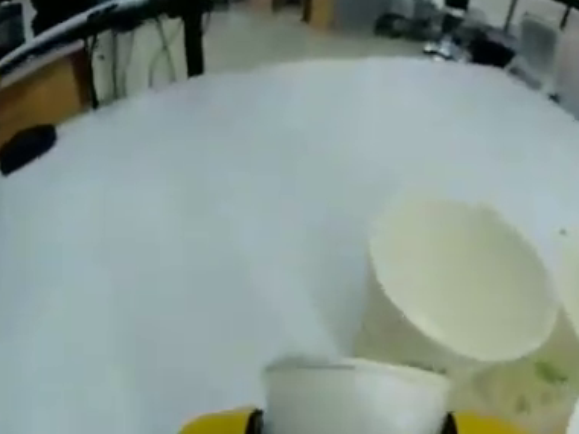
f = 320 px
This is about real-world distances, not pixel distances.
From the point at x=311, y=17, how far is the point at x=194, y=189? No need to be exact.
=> Close to 5.14 m.
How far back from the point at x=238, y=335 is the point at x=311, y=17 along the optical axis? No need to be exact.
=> Something like 4.17 m.
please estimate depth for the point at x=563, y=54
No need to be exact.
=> 1.16 m or so.
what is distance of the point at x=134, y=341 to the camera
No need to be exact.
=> It's about 0.16 m away.
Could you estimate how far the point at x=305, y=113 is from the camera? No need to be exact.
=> 0.35 m or so.
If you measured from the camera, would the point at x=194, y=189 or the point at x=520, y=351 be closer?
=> It looks like the point at x=520, y=351 is nearer.
